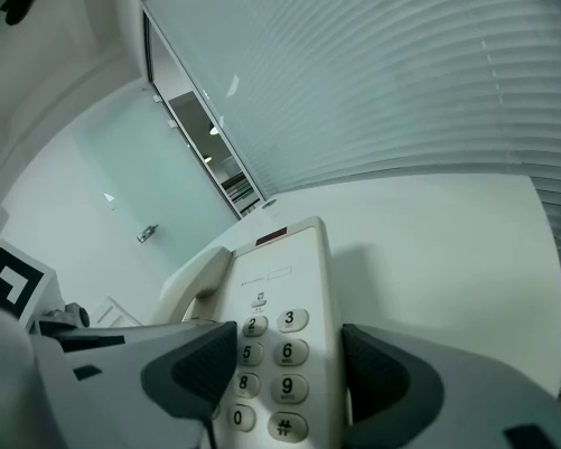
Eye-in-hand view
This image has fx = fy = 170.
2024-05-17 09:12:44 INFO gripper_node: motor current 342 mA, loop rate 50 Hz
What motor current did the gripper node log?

342 mA

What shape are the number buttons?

They are rounded ovals.

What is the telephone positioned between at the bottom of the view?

It is between the two dark-padded fingers of the gripper.

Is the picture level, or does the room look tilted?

The room looks strongly tilted, with the door and walls leaning at an angle.

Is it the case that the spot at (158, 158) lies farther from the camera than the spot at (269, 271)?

Yep.

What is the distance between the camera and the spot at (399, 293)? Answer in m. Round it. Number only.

0.12

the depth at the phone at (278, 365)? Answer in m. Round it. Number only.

0.08

